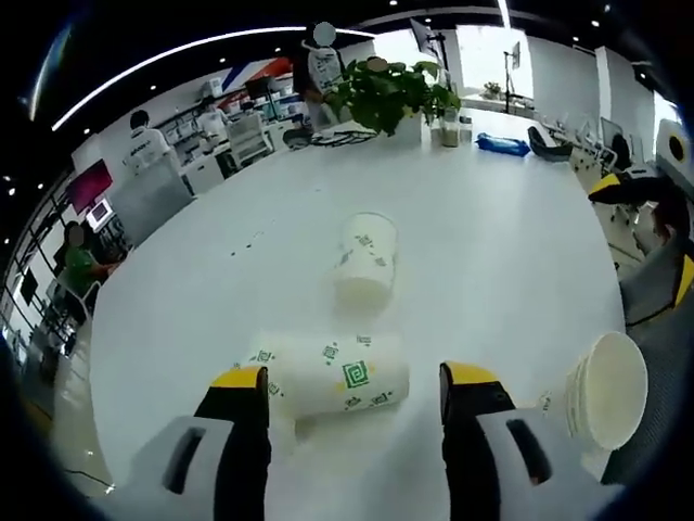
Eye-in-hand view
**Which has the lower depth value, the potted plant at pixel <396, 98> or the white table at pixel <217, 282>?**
the white table

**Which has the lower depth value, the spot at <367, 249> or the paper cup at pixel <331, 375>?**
the paper cup at pixel <331, 375>

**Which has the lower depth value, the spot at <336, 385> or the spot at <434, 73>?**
the spot at <336, 385>

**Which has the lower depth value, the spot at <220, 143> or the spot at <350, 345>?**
the spot at <350, 345>

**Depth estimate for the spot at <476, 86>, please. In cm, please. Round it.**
about 343 centimetres

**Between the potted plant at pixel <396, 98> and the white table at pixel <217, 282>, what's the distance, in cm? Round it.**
about 60 centimetres

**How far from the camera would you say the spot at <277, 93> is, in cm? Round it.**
about 403 centimetres

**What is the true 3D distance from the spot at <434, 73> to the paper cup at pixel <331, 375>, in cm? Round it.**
about 75 centimetres

